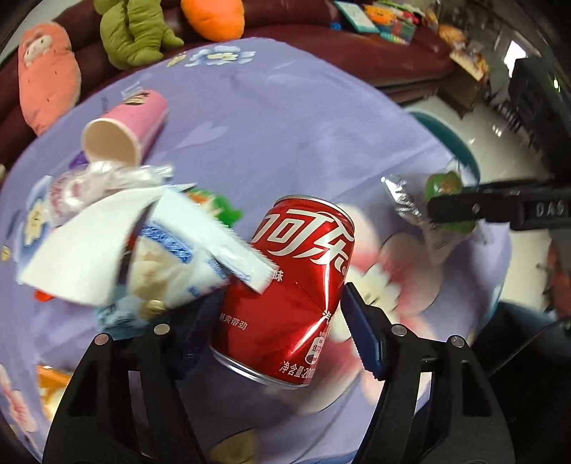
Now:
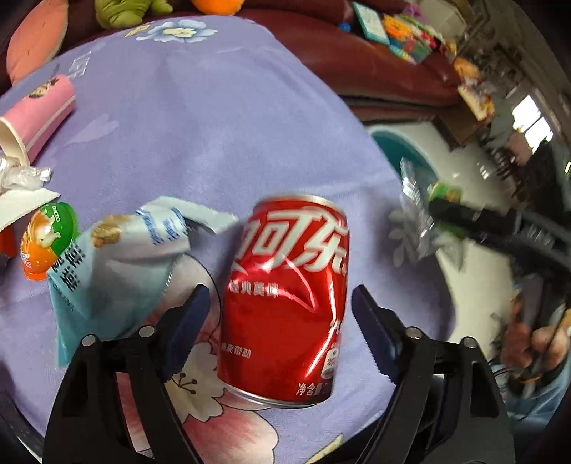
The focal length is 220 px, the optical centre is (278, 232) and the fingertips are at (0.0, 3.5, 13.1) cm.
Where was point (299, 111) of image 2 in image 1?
[360, 104]
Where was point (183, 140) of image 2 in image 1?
[299, 134]
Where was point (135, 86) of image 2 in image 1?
[221, 100]
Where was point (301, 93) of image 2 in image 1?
[355, 91]
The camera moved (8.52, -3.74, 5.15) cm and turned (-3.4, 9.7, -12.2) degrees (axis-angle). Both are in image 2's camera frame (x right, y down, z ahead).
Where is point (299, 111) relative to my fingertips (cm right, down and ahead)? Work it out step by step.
Same point in image 1: (360, 104)
Lens distortion: too large to triangulate
Estimated depth: about 20.4 cm
Right of the camera: about 2.2 cm
Down from the camera: about -12.6 cm
From the fingertips = (right, down, depth) - fingertips = (2.2, -12.6, 20.4) - (0.0, 3.5, 13.1) = (2.2, -16.1, 7.3) cm
Between the fingers? no
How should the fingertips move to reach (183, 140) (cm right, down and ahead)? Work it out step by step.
Same point in image 1: (299, 134)
Lens distortion: too large to triangulate
Estimated depth: about 15.5 cm
Right of the camera: about -7.8 cm
Down from the camera: about -7.4 cm
From the fingertips = (right, down, depth) - fingertips = (-7.8, -7.4, 15.5) - (0.0, 3.5, 13.1) = (-7.8, -10.9, 2.4) cm
Between the fingers? no
